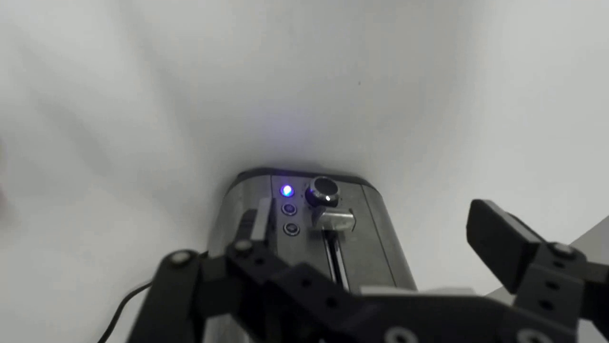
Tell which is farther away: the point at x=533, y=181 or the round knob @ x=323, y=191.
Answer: the point at x=533, y=181
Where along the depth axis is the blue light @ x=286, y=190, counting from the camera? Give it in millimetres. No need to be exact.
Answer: 286 mm
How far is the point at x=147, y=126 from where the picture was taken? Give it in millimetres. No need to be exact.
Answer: 277 mm
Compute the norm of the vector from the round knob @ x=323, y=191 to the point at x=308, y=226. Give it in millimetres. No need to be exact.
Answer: 31 mm
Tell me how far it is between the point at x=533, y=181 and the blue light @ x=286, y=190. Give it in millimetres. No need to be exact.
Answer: 269 mm
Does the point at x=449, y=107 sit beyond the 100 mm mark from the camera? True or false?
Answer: true
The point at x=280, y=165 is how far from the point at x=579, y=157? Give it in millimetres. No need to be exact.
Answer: 305 mm
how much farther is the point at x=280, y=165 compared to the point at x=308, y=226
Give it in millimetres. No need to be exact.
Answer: 55 mm
